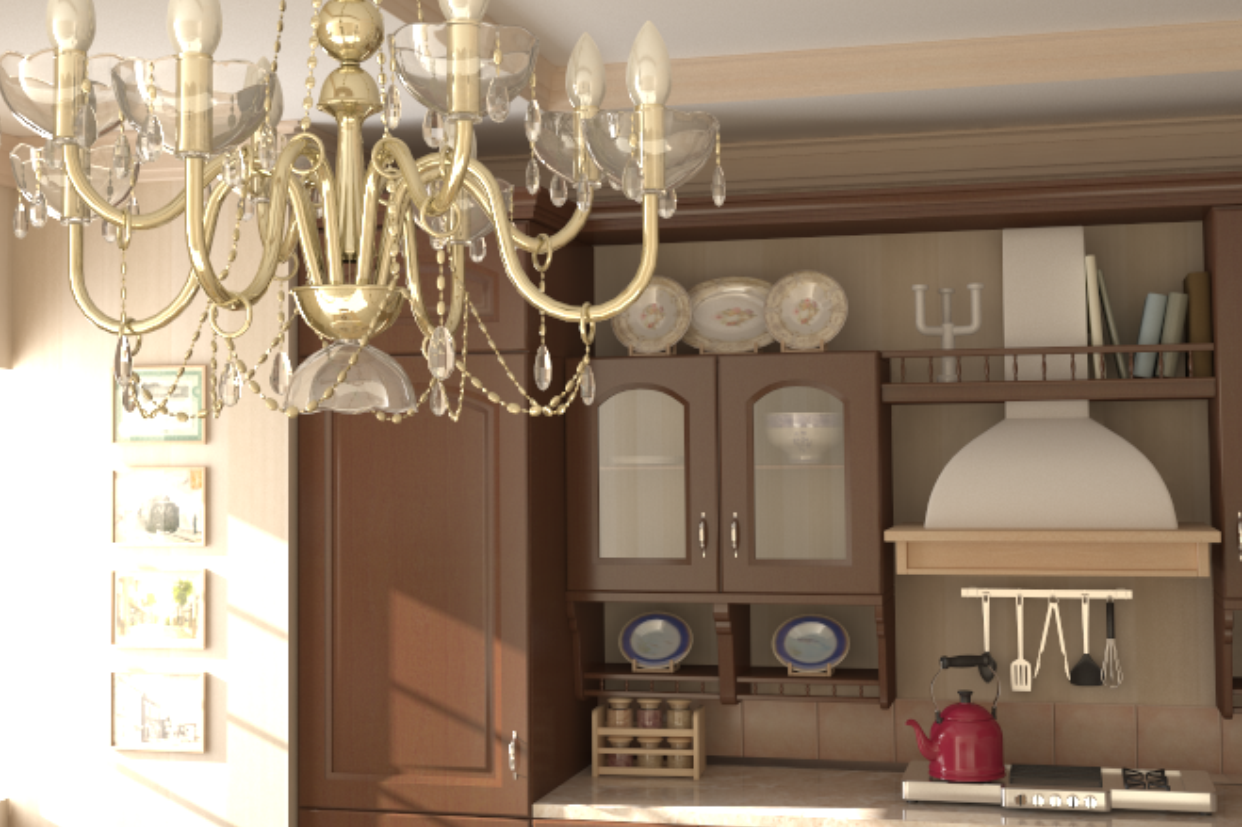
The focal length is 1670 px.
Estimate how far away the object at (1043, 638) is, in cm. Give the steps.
Edges: (1047, 599), (1070, 684)
Physical size ≈ 22.4 cm
Apparent size = √((1070 − 1047)² + (684 − 599)²) = 88 px
Depth = focal length × physical size / apparent size = 1670 × 22.4 / 88 = 425.1 cm
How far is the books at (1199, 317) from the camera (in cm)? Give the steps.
Edges: (1196, 271), (1202, 377)
Physical size ≈ 26.2 cm
Apparent size = √((1202 − 1196)² + (377 − 271)²) = 106 px
Depth = focal length × physical size / apparent size = 1670 × 26.2 / 106 = 412.8 cm
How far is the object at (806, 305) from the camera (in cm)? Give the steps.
Edges: (765, 310), (847, 310)
Physical size ≈ 21.2 cm
Apparent size = 847 − 765 = 82 px
Depth = focal length × physical size / apparent size = 1670 × 21.2 / 82 = 431.8 cm
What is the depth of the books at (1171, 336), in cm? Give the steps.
Edges: (1183, 290), (1169, 378)
Physical size ≈ 21.9 cm
Apparent size = √((1183 − 1169)² + (378 − 290)²) = 89 px
Depth = focal length × physical size / apparent size = 1670 × 21.9 / 89 = 410.9 cm
